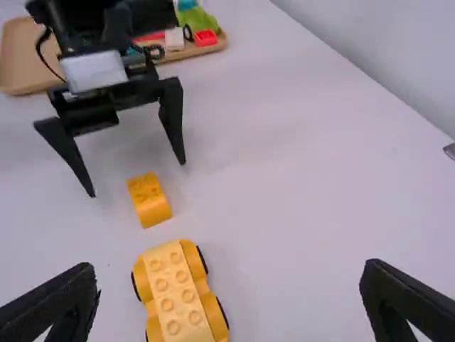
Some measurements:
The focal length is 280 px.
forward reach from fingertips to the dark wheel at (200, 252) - 12.0 cm.
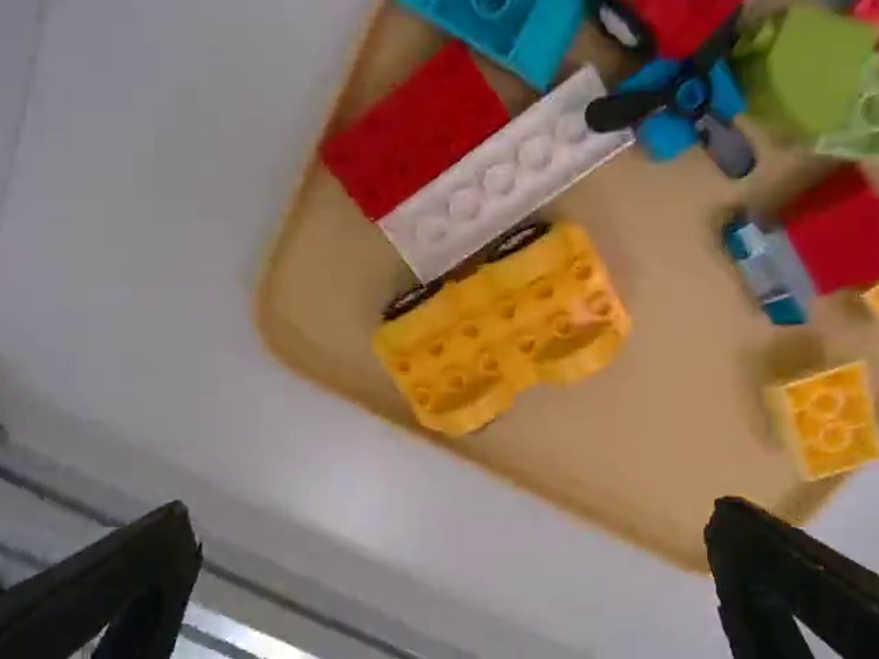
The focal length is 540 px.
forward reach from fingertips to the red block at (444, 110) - 14.4 cm.
